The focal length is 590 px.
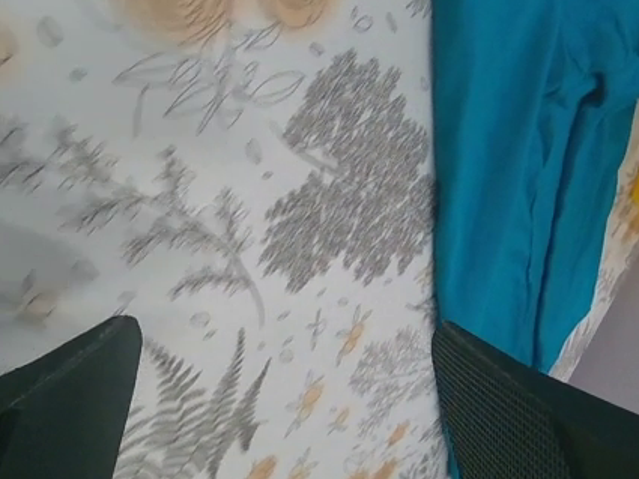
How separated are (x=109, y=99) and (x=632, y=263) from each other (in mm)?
725

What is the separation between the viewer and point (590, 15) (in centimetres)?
30.3

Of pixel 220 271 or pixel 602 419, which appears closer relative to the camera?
pixel 602 419

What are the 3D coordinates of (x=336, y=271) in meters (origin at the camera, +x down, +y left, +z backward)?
(0.013, -0.007, -0.246)

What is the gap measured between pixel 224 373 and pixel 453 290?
156mm

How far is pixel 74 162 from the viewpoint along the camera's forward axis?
0.140m

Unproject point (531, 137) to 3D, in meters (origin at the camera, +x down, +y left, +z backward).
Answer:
(-0.052, -0.107, -0.307)

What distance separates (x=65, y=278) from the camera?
0.495 feet

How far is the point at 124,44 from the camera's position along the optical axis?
137 mm

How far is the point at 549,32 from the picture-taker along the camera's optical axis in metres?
0.274

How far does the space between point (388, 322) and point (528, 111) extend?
0.403 feet

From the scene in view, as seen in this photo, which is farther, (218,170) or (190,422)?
(190,422)

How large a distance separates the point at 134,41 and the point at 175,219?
52 millimetres

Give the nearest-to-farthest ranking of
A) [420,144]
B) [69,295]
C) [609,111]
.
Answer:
[69,295], [420,144], [609,111]

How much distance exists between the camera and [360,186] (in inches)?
9.17

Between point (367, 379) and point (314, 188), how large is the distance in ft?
0.456

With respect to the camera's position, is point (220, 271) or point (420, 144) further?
point (420, 144)

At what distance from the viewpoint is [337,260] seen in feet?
0.798

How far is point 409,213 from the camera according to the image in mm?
271

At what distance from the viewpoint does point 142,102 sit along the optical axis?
0.147 m

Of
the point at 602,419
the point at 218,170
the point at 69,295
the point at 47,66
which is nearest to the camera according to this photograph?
the point at 602,419

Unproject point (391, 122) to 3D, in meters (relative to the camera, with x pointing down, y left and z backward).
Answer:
(-0.045, -0.028, -0.231)

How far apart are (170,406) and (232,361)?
28 mm
